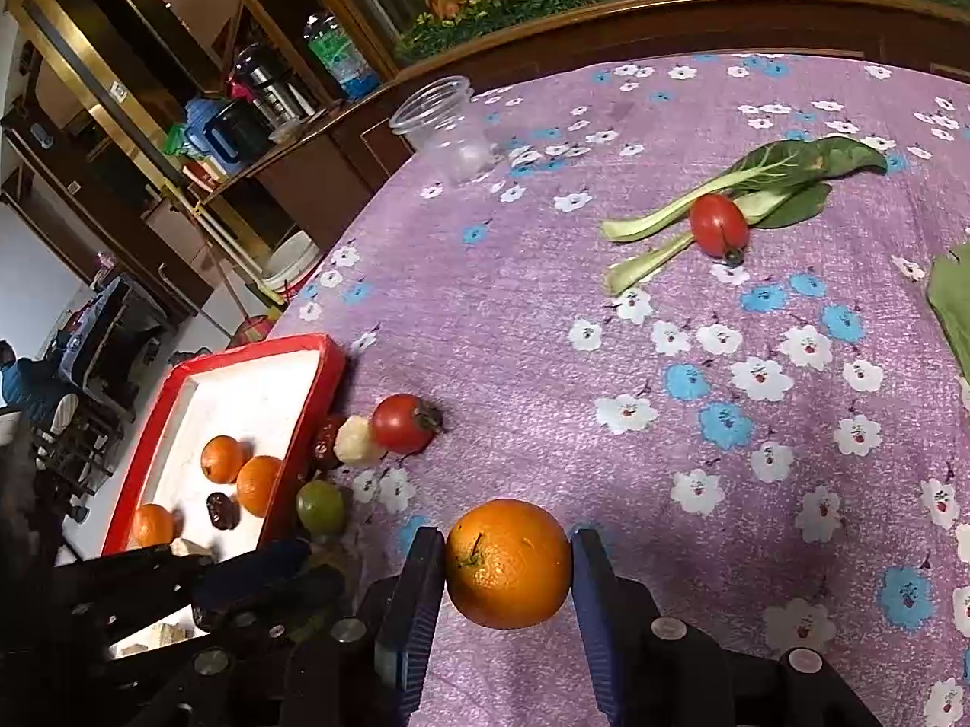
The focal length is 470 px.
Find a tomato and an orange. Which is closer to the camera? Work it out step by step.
Tomato: pixel (404, 421), depth ≈ 21.7 cm
Orange: pixel (506, 551), depth ≈ 10.9 cm
Depths: 10.9 < 21.7
Answer: orange
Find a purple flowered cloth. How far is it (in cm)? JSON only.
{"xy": [773, 441], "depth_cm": 15.8}
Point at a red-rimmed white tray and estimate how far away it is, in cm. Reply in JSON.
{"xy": [269, 393], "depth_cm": 30.7}
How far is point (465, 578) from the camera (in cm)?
11.1
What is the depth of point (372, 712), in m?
0.07
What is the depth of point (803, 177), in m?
0.20
